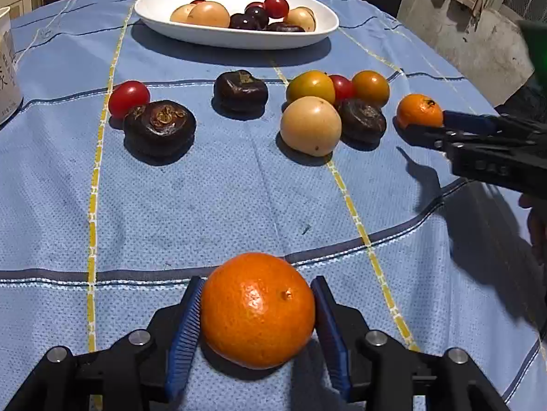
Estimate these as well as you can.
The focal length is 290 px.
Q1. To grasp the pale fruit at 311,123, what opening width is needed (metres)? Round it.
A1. The real width of the pale fruit at 311,123 is roughly 0.04 m.

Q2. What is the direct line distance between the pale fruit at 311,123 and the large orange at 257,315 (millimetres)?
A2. The estimated distance from the large orange at 257,315 to the pale fruit at 311,123 is 125 mm.

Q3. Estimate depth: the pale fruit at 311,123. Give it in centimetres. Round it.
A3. The z-distance from the camera to the pale fruit at 311,123 is 17 cm.

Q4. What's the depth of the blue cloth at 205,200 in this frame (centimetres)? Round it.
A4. In this image, the depth of the blue cloth at 205,200 is roughly 16 cm.

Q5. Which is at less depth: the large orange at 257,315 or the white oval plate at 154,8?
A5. Between the large orange at 257,315 and the white oval plate at 154,8, the one closer to the camera is the large orange.

